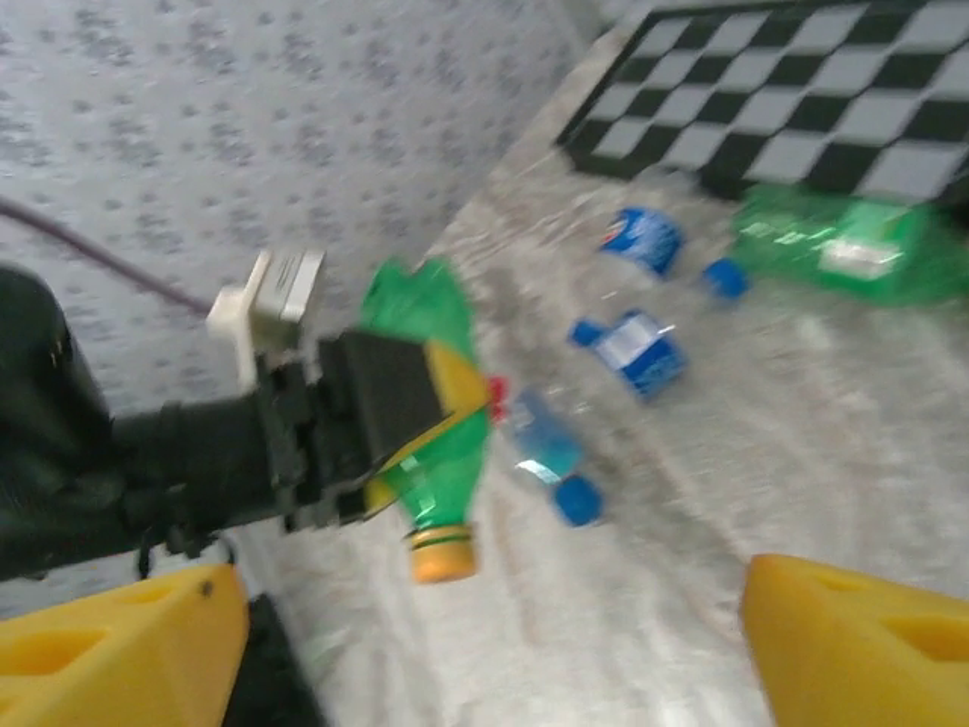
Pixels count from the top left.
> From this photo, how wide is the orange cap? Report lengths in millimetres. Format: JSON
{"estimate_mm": 26}
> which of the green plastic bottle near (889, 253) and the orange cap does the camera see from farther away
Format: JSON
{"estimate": "green plastic bottle"}
